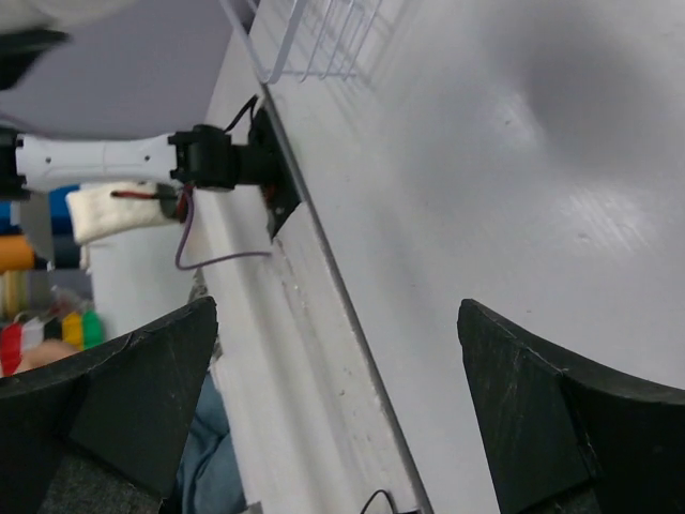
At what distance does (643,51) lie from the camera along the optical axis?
25.3cm

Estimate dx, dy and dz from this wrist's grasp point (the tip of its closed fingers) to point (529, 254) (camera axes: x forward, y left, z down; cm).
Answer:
(17.4, -14.3, -1.9)

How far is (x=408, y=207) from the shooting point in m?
0.43

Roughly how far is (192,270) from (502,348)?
1.10 meters

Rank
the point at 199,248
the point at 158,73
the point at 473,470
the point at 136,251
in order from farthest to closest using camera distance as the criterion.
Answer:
the point at 136,251 > the point at 199,248 > the point at 158,73 > the point at 473,470

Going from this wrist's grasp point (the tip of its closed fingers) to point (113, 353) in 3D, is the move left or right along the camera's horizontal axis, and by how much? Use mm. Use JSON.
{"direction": "left", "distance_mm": 47}

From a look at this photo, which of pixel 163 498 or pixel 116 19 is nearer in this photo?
pixel 163 498

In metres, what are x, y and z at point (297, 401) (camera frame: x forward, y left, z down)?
(0.666, 0.086, 0.232)

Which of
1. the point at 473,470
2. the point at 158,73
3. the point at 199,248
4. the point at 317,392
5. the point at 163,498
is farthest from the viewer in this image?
the point at 199,248

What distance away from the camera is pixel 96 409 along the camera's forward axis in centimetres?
8.0

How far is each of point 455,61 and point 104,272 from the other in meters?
2.54

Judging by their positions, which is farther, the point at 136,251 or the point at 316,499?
the point at 136,251

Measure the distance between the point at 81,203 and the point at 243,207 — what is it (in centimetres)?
160.7

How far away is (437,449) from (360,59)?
42.8 centimetres

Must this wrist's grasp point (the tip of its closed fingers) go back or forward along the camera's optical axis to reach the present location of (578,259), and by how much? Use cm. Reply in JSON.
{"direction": "forward", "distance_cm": 14.4}

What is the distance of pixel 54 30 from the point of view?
0.24m

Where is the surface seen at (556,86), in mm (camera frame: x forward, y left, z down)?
(298, -146, -120)

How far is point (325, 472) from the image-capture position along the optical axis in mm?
607

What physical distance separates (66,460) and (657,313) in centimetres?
30.1

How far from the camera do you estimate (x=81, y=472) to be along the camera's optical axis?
0.07 meters

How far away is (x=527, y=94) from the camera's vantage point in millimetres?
316

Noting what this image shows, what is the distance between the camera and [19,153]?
1.702ft

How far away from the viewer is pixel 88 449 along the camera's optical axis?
0.254 ft

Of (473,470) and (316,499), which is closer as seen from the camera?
(473,470)

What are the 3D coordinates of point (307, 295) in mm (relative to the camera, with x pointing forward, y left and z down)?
(601, 62, 57)

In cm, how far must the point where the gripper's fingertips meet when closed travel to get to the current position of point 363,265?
35.1

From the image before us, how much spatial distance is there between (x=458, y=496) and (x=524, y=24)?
1.360 ft
